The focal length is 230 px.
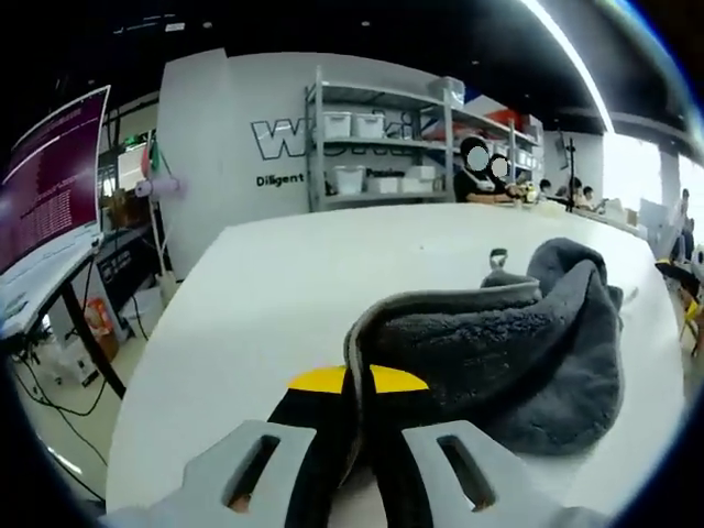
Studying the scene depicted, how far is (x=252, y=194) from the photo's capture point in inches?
89.76

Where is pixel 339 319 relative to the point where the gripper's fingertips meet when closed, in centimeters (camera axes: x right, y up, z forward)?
(-1.5, -1.2, 12.9)

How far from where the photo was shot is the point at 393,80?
2.387 metres

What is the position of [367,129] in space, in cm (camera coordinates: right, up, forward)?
(11.6, 126.6, 194.8)

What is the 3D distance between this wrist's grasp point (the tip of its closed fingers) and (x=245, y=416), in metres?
0.101

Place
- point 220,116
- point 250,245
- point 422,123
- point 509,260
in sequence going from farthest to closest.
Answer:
point 422,123
point 220,116
point 250,245
point 509,260

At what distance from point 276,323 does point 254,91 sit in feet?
8.907

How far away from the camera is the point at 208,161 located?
6.235ft

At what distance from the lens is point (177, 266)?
80.75 inches

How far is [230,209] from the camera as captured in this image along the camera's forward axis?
2208 mm

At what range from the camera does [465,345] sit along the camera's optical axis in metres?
0.134

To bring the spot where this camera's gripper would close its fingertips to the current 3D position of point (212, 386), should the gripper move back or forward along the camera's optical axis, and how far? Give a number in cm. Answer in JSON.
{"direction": "forward", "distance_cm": 2.9}

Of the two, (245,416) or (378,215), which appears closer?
(245,416)

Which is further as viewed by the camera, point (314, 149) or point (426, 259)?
point (314, 149)

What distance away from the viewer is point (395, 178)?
2.344 metres

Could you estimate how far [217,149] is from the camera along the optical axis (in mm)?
1907

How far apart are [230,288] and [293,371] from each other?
0.213 m

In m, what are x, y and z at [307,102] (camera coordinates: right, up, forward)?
(-0.544, 1.815, 2.150)

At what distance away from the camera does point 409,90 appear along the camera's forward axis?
8.244 ft

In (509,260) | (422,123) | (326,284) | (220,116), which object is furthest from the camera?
(422,123)

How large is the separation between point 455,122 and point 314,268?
355.9 cm

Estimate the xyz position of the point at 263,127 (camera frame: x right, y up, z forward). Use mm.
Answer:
(-996, 1473, 2073)

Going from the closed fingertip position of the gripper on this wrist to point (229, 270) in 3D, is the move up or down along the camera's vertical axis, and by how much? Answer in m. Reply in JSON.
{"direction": "up", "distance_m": 0.038}

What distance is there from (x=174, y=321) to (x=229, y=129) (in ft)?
8.135

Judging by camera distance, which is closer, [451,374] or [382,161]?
[451,374]

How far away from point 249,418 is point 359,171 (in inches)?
91.31

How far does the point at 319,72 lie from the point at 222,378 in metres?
2.274
